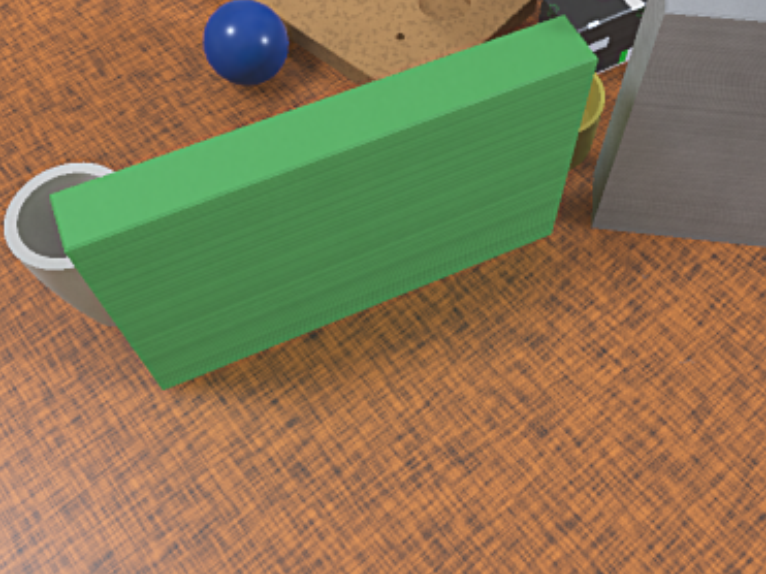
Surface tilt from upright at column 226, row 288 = 0°
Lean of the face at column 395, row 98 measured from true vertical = 90°
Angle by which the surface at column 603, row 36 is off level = 90°
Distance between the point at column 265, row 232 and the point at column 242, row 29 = 14 cm
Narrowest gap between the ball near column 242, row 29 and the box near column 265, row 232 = 10 cm
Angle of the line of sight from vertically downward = 28°
